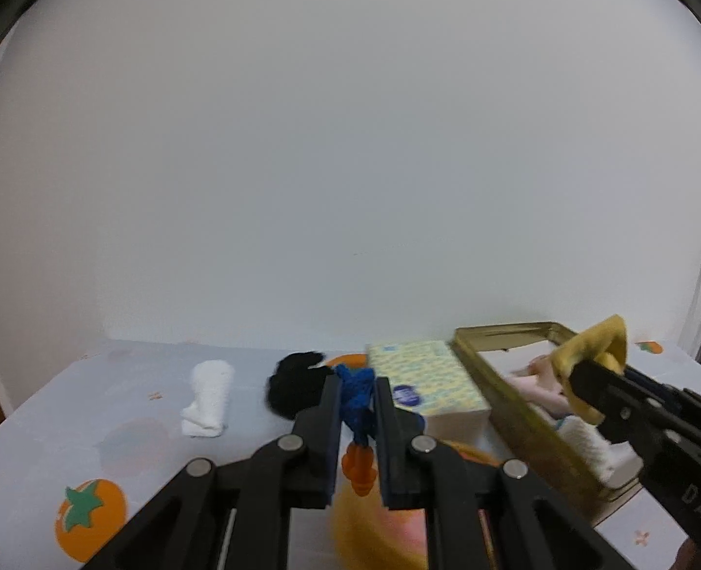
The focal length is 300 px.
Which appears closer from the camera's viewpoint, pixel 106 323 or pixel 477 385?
pixel 477 385

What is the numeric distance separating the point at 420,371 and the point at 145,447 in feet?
0.879

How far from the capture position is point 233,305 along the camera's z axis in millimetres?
392

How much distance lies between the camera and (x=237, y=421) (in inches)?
10.00

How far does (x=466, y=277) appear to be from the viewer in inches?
14.99

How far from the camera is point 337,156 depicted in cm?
33.7

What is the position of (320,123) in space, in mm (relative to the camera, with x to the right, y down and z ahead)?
(-37, -195, 325)

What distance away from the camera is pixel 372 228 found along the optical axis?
36.3 cm

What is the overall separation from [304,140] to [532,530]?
381 millimetres

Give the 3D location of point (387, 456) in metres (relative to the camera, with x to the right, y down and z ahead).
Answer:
(0.010, 0.048, 0.074)

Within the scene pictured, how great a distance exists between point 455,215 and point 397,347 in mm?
183

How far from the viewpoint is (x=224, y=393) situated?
27.2 centimetres

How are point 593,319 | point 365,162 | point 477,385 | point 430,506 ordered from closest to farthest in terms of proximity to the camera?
1. point 430,506
2. point 477,385
3. point 365,162
4. point 593,319

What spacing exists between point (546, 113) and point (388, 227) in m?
0.289

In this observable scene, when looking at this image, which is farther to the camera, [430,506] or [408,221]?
[408,221]

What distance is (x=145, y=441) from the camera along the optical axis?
0.206 m

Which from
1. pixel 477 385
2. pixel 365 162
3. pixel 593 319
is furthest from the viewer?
pixel 593 319

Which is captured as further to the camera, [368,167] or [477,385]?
[368,167]

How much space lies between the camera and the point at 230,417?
0.853ft

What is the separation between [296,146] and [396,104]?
13.1cm

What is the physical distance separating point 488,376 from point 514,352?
147 mm

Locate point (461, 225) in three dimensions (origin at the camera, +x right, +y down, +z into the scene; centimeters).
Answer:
(14.0, -7.8, 36.0)

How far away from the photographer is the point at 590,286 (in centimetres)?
38.1
